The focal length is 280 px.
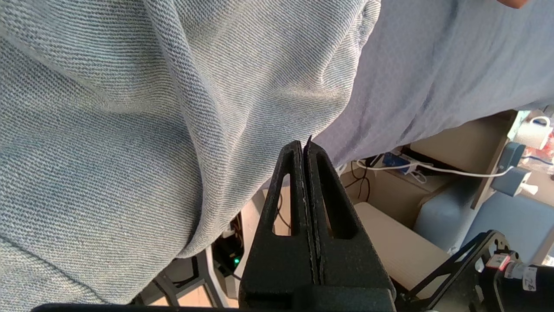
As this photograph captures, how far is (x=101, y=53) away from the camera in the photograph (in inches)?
3.30

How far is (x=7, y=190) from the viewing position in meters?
0.08

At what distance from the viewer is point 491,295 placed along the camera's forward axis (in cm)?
35.9

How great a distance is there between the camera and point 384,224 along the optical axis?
1.14 metres

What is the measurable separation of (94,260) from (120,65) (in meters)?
0.07

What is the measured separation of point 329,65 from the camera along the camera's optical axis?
15.4 cm

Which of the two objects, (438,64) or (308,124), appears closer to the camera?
(308,124)

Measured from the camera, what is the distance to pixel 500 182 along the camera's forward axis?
105.6 centimetres

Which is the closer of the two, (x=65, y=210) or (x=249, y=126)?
(x=65, y=210)

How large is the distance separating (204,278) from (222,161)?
1.957ft

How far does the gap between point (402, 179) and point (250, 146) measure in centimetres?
126.3

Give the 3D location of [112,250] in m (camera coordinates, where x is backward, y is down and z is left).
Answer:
(-0.103, 0.034, 0.061)

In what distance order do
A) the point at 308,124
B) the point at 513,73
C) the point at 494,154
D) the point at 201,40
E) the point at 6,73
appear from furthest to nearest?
the point at 494,154, the point at 513,73, the point at 308,124, the point at 201,40, the point at 6,73

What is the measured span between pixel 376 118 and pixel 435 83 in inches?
3.66

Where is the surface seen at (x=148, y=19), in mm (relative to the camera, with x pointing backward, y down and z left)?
(-90, -45, 42)

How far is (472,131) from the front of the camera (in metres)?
1.04

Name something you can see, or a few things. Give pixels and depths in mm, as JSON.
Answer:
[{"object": "light-blue garment", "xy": [130, 108], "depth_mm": 104}]

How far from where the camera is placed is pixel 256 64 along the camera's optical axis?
13.7 cm
